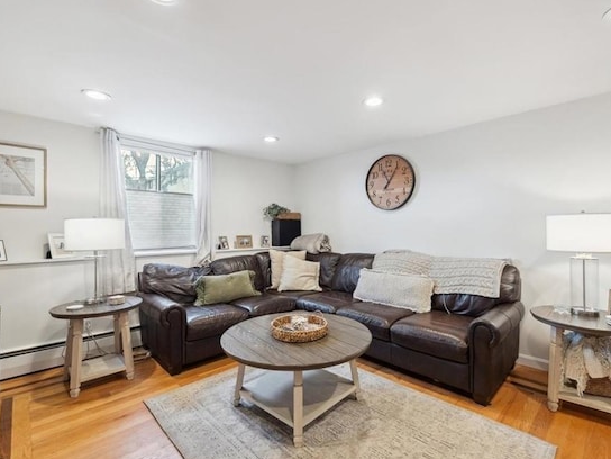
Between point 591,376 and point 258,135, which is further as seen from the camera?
point 258,135

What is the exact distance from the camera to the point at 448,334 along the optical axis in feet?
7.27

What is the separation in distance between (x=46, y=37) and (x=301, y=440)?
2640 mm

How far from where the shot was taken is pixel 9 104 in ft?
8.65

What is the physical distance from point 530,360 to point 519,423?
101 centimetres

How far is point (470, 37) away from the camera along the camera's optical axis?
5.21 ft

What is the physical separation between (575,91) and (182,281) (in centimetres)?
390

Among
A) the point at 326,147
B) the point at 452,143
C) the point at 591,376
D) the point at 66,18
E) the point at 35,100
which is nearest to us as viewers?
the point at 66,18

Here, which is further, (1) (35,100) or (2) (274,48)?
(1) (35,100)

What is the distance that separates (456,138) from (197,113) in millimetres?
2589

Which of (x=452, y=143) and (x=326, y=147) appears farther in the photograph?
(x=326, y=147)

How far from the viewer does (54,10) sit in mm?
1496

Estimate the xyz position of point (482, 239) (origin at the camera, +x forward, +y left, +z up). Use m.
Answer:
(2.93, -1.79, -0.10)

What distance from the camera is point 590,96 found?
229 centimetres

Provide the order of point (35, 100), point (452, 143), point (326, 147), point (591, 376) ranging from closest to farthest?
1. point (591, 376)
2. point (35, 100)
3. point (452, 143)
4. point (326, 147)

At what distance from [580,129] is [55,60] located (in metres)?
3.81

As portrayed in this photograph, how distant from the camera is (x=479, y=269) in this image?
2636 mm

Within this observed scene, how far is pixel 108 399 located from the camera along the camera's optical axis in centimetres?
234

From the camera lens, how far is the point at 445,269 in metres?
2.87

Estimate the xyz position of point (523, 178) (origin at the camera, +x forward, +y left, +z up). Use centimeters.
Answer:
(266, -202, 47)

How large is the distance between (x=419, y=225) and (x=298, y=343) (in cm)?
215

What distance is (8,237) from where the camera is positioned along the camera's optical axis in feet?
9.22

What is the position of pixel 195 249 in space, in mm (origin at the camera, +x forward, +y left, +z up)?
(3886, 1364, -247)
